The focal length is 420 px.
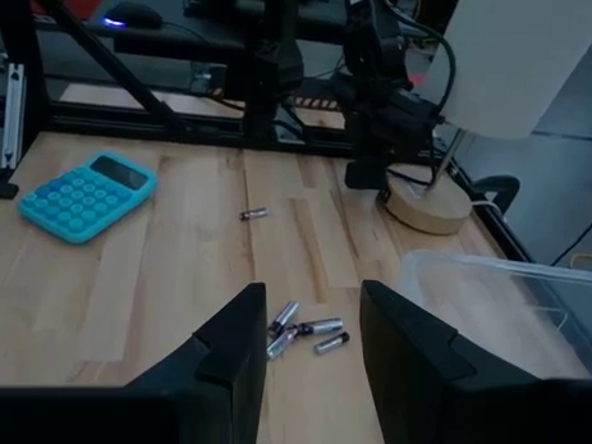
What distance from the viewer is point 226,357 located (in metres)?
0.066

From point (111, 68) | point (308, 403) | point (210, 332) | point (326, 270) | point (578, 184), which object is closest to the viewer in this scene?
point (210, 332)

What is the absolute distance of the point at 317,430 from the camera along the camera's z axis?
0.383 meters

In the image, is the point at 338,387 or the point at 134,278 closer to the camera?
the point at 338,387

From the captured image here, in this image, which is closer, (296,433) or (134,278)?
(296,433)

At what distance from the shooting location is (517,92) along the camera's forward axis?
1.693ft

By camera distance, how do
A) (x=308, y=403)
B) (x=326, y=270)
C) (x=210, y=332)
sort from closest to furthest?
(x=210, y=332), (x=308, y=403), (x=326, y=270)

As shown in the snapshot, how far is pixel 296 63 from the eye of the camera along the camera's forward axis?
2.127 ft

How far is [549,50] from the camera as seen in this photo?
481 mm

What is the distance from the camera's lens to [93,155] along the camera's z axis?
588mm

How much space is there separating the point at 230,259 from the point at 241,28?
2.351ft

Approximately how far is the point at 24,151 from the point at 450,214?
0.648m

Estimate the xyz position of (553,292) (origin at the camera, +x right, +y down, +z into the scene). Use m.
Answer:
(0.242, 0.067, 0.409)

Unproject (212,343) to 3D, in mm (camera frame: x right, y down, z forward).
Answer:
(-14, 21, 70)

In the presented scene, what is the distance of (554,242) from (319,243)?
2145mm

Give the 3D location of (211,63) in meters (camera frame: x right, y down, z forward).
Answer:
(-0.211, -0.392, 1.019)

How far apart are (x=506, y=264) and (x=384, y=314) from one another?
35.4 centimetres

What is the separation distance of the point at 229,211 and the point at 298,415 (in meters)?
0.297

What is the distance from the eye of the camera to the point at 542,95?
52.4 cm

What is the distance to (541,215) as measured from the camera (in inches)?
97.06

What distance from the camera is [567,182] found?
2.839 m

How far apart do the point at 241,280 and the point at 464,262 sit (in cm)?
24.9

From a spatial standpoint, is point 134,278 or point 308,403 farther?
point 134,278
